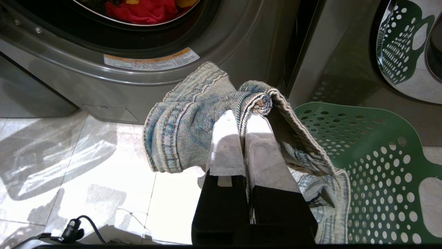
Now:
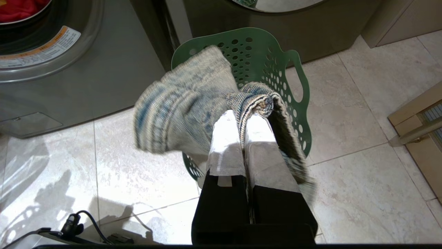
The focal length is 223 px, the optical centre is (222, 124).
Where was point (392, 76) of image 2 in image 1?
out of view
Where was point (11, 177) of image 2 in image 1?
[79, 154]
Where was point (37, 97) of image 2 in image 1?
[130, 97]
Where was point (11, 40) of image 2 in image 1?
[133, 46]
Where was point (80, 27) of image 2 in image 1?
[202, 53]
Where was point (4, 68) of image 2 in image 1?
[116, 67]
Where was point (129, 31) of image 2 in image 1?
[249, 70]
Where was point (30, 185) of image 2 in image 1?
[92, 168]
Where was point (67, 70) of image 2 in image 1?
[170, 85]
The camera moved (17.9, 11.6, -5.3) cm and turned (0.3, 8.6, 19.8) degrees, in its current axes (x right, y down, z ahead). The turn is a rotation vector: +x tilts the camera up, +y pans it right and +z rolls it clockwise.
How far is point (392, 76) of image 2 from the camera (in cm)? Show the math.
Match in image 1: out of view, so can't triangulate
Estimated depth ≈ 83.9 cm
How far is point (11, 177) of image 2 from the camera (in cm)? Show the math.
Match in image 1: (79, 154)
Lens distortion: too large to triangulate
Estimated depth ≈ 77.2 cm
